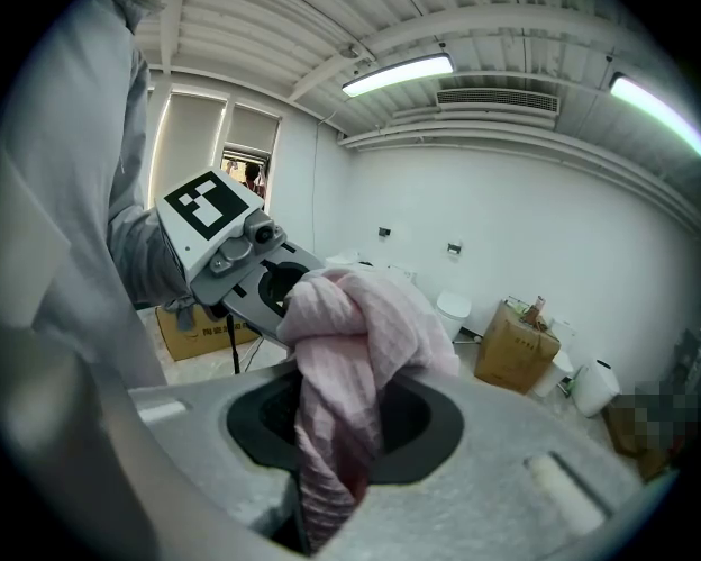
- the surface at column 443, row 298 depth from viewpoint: 1.83 m.
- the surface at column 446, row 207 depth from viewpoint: 2.03 m.
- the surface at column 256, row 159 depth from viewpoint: 2.06 m.
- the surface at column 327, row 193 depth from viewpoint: 2.90 m.
